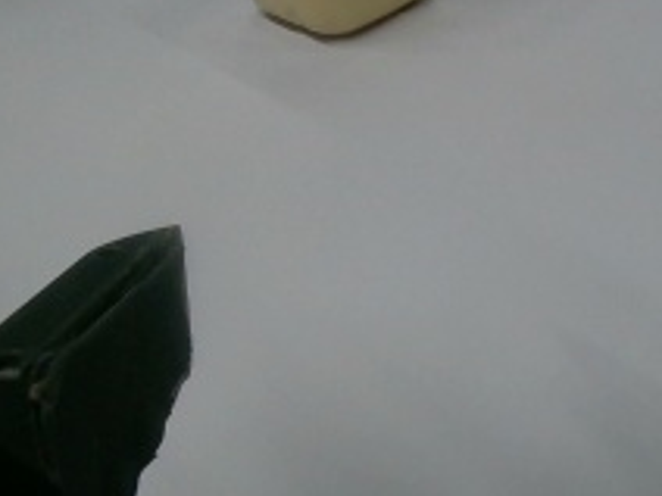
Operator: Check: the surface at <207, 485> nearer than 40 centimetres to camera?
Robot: Yes
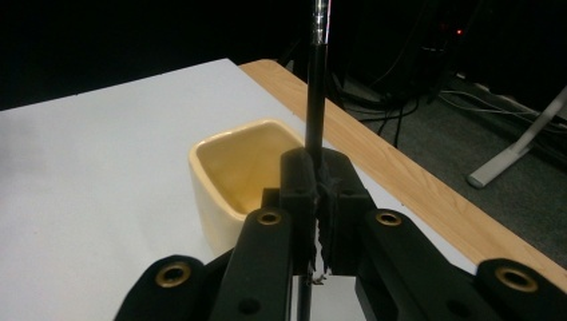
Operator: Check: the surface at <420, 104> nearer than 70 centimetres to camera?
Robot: No
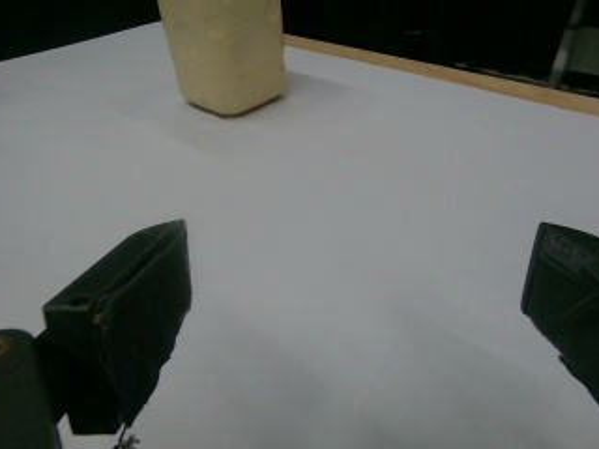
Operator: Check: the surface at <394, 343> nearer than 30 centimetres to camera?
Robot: Yes
